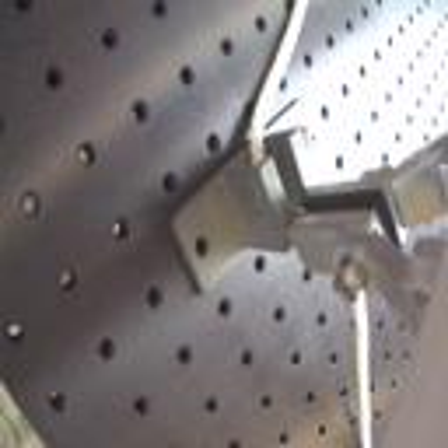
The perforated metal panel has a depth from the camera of 5.2 in.
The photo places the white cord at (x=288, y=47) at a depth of 7.0 in.
